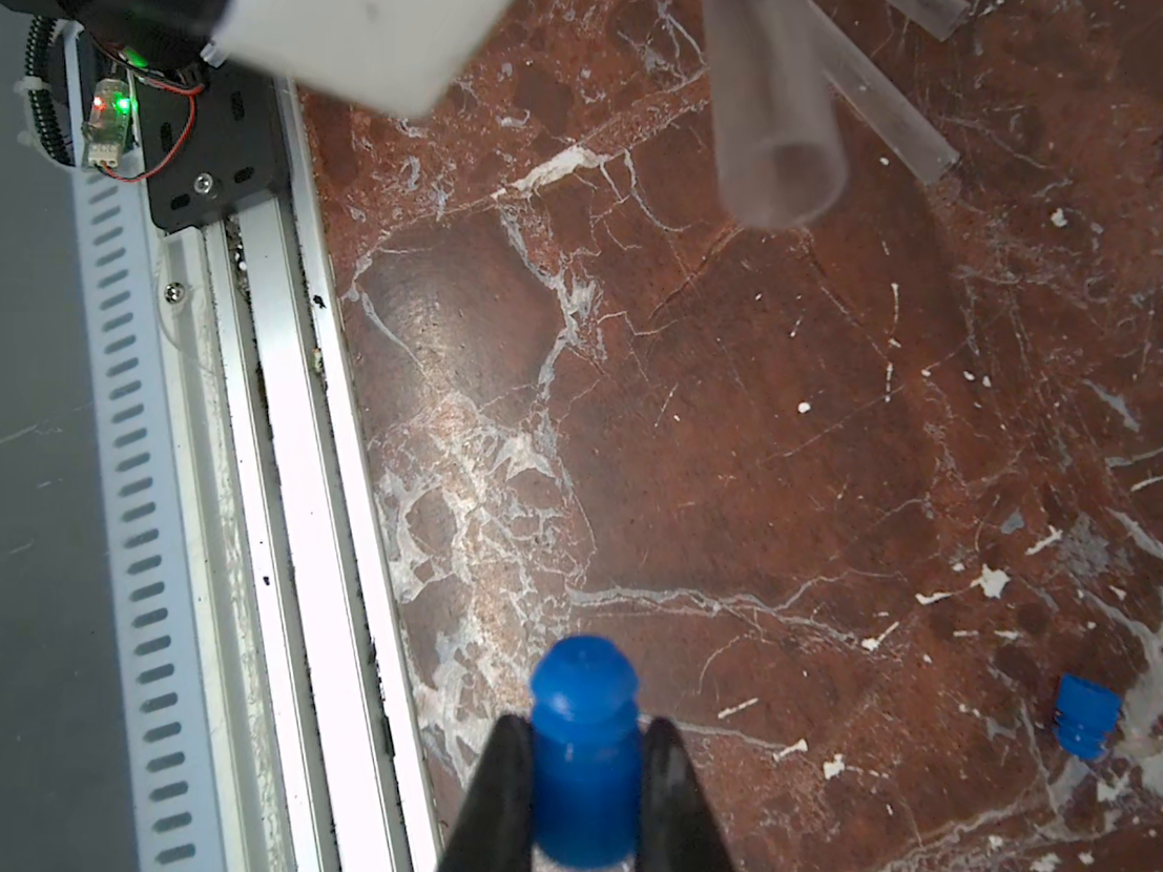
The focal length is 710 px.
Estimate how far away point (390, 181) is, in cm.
33.1
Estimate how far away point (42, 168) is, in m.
0.380
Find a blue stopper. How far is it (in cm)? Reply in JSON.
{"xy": [583, 776], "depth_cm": 8.5}
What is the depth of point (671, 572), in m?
0.271
